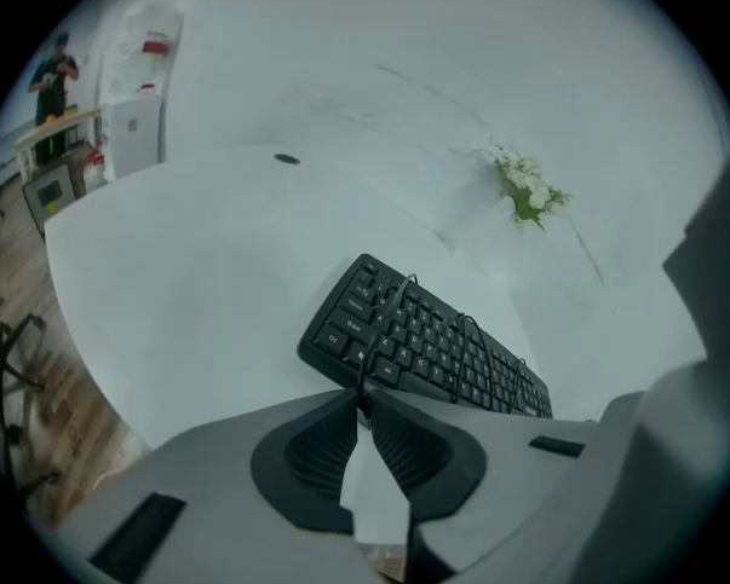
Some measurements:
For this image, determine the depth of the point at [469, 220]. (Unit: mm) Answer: 451
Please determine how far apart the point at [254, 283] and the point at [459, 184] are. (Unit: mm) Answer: 533
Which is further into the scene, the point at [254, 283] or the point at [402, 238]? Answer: point at [402, 238]
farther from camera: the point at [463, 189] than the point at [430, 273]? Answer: Yes
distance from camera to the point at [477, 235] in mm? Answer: 415
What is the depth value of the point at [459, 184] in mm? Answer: 426
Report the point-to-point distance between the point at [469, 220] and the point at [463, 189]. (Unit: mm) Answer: 89
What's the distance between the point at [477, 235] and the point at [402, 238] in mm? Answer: 208
